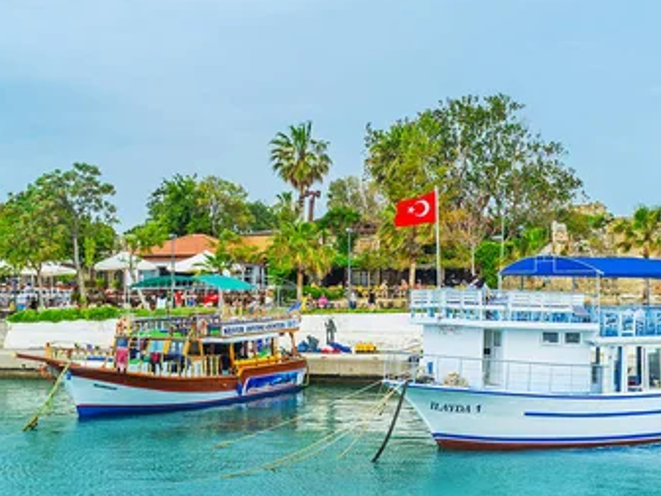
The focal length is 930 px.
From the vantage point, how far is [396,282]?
222 ft

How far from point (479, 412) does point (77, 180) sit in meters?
39.1

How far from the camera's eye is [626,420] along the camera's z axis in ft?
91.8

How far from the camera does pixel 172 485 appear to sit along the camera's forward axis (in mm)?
24130

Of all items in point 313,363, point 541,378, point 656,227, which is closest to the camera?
point 541,378

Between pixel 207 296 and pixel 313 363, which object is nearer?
pixel 313 363

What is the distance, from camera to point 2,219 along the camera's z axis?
6469 cm

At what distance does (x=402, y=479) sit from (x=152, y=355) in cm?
1525

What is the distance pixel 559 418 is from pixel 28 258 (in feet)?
131

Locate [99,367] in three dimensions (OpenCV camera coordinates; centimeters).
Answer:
(-874, 450, 3502)

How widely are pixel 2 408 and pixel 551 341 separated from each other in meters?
21.5

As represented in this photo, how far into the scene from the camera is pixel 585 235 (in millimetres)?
66678

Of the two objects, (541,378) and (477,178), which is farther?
(477,178)

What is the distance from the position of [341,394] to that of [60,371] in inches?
487

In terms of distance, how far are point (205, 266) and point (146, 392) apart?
80.2 ft

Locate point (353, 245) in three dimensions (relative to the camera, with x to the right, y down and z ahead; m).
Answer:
(1.71, -0.21, 71.10)

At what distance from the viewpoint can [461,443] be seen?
27.1 m

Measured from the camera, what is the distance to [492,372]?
28468 millimetres

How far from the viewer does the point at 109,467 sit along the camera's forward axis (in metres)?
26.3

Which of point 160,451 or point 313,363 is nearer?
point 160,451

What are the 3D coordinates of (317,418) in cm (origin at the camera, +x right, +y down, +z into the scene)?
(-48, 636, 3470)

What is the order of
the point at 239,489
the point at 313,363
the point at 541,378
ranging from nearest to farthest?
the point at 239,489 → the point at 541,378 → the point at 313,363

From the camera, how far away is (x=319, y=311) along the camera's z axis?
5284cm
